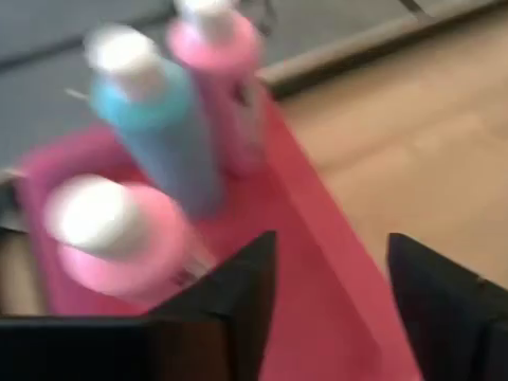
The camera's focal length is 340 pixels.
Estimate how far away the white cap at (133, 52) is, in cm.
16.7
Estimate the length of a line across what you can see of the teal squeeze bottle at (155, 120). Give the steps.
Physical size ≈ 5.0 cm
Opposite edges: (125, 145), (193, 90)
Apparent size = √((193 − 125)² + (145 − 90)²) = 87 px
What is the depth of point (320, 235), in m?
0.290
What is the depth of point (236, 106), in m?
0.226
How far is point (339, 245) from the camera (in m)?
0.266
